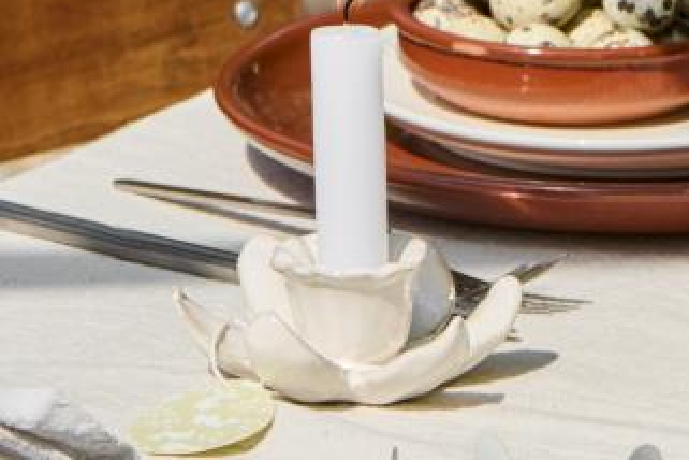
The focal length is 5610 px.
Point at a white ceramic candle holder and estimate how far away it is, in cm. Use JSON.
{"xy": [353, 325], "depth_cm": 182.3}
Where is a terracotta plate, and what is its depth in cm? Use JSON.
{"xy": [479, 185], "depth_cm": 197.9}
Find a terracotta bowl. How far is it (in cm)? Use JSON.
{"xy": [561, 69], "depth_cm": 203.8}
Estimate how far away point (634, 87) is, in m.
2.049
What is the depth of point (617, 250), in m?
1.986
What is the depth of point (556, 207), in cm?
197.8
